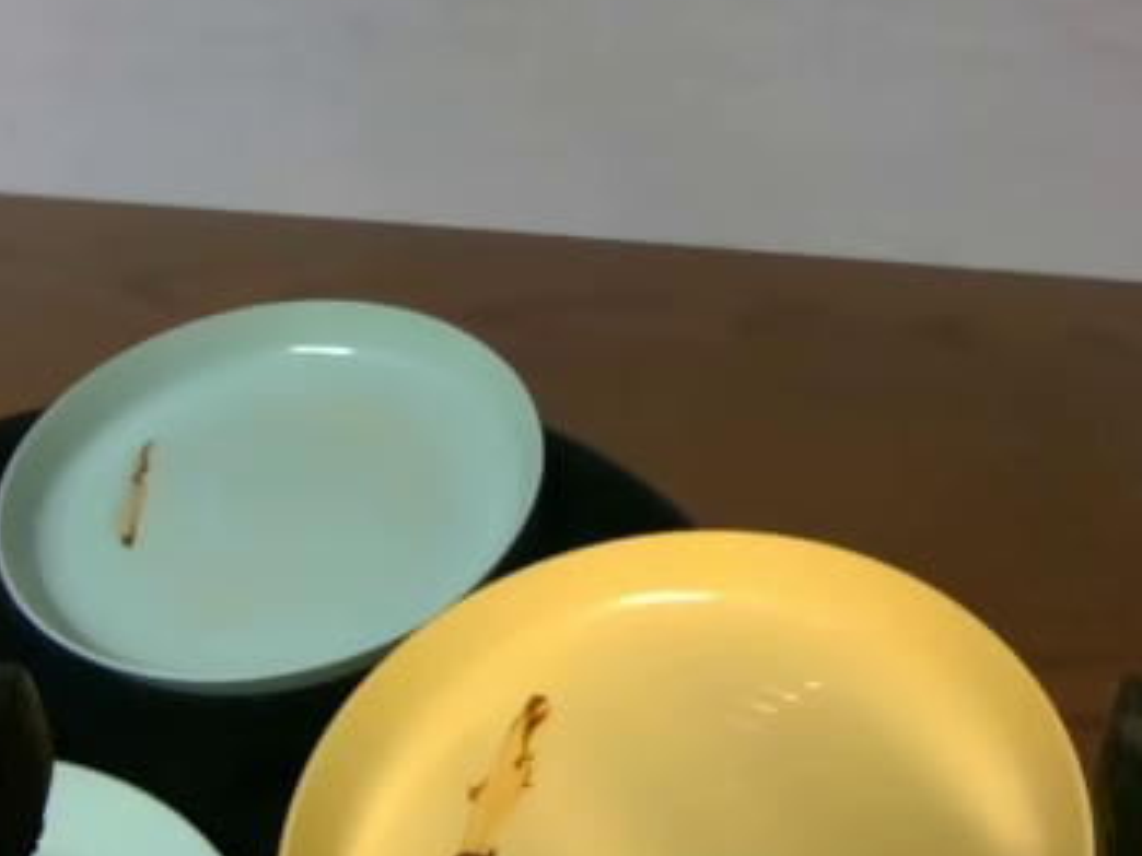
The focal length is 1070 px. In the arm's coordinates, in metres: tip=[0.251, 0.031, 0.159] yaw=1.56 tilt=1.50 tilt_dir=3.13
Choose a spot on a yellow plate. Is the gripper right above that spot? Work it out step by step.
Yellow plate: pixel (766, 778)
Spot straight below the gripper: below the image
Error right in the image ~ 0.049 m
Error up in the image ~ 0.127 m
Image right, in the arm's axes = (cos(yaw), sin(yaw)) = (cos(1.56), sin(1.56)) = (0.011, 1.000)
Image up, in the arm's axes = (-sin(yaw), cos(yaw)) = (-1.000, 0.011)
Move = error right * image right + error up * image up = 0.049 * (0.011, 1.000) + 0.127 * (-1.000, 0.011) = (-0.126, 0.050) m
Goal = tip + move = (0.251, 0.031) + (-0.126, 0.050) = (0.125, 0.081) m
Length of the move = sqrt((-0.126)**2 + 0.050**2) = 0.136 m
Lined up (within 0.02 m)? 0.136 >= 0.02, so no
